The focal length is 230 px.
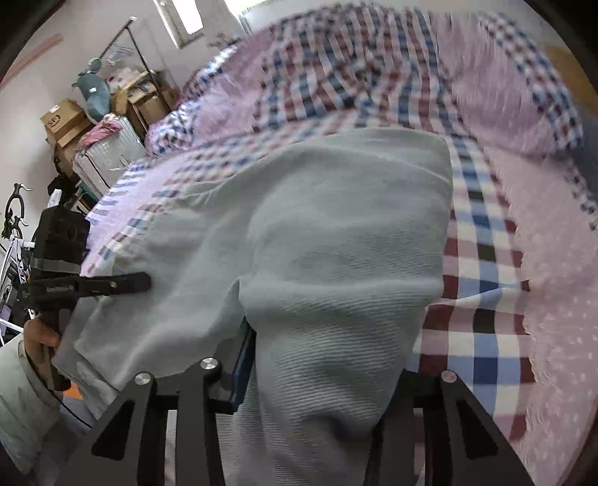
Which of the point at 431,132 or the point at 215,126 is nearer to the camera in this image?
the point at 431,132

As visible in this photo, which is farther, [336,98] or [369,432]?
[336,98]

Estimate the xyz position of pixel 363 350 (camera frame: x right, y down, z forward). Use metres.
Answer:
(0.020, 0.026, 0.061)

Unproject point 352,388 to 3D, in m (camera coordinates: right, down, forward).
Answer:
(0.017, 0.037, 0.058)

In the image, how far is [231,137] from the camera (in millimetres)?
535

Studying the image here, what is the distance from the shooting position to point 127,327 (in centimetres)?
18.0

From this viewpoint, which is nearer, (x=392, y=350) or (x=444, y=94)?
(x=392, y=350)

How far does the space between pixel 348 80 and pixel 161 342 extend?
2.135 ft

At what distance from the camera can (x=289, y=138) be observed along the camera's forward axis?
423 mm

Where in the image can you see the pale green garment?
(336, 224)

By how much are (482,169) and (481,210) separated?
0.103 meters

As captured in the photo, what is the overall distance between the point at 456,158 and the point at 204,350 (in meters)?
0.416

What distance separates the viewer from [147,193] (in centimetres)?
51.4

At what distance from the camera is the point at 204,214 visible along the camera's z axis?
0.749 feet

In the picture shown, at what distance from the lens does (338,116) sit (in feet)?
1.459

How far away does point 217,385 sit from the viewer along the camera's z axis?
65 millimetres

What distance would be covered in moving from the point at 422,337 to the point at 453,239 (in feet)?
0.386

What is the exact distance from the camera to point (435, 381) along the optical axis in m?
0.062
